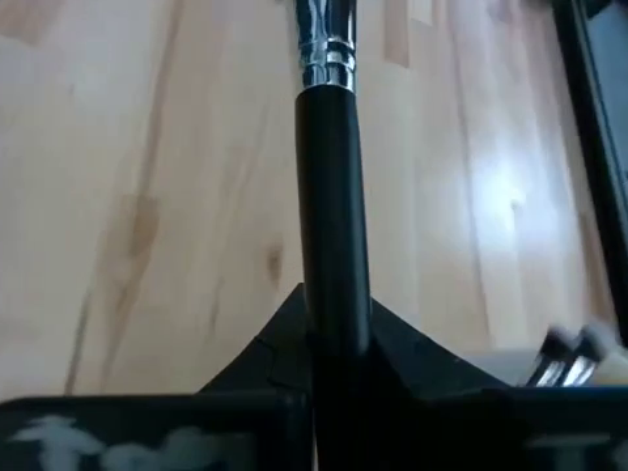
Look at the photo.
Is the spot at pixel 109,174 less than 10 centimeters out from the lens? Format: JSON

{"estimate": false}

camera to the spot at pixel 317,35 distance pls
Use centimetres. Format: JSON

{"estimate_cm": 8.5}

Which is nearest the camera out of the spot at pixel 92,326 and the spot at pixel 480,190? Format: JSON

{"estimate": "spot at pixel 92,326"}

Find the depth of the spot at pixel 421,230. Use centimetres. Format: JSON

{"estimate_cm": 27.3}

